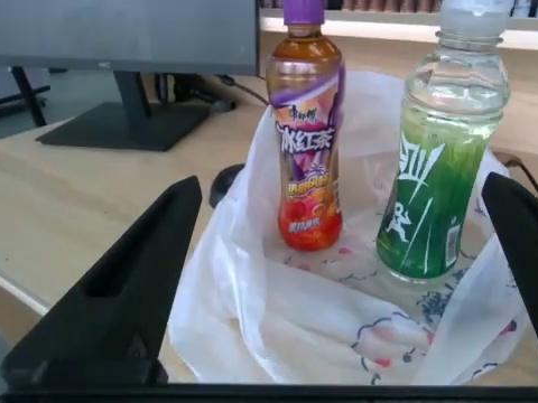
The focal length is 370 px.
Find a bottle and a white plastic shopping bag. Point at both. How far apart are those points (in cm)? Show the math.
Bottle: at (305, 66), depth ≈ 27.3 cm
White plastic shopping bag: at (290, 317), depth ≈ 28.6 cm
Gap across the image ≈ 19.1 cm
Depth gap = 28.6 − 27.3 = 1.3 cm
Total distance = √(gap across the image² + depth gap²) = √(19.1² + 1.3²) = 19.1 cm
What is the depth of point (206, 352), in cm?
24.9
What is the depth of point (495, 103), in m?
0.237
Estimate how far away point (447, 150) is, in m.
0.247
